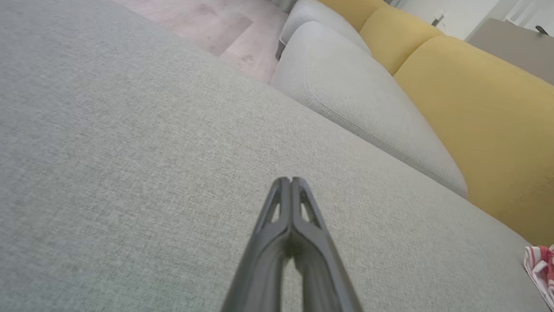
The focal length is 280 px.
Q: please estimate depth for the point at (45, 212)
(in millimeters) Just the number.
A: 135
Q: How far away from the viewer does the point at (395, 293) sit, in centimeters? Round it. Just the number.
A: 21
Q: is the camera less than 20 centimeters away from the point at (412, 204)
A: no
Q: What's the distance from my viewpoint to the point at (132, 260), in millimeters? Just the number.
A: 139
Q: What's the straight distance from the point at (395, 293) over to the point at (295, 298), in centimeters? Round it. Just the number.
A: 9
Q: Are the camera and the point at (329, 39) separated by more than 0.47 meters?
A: yes
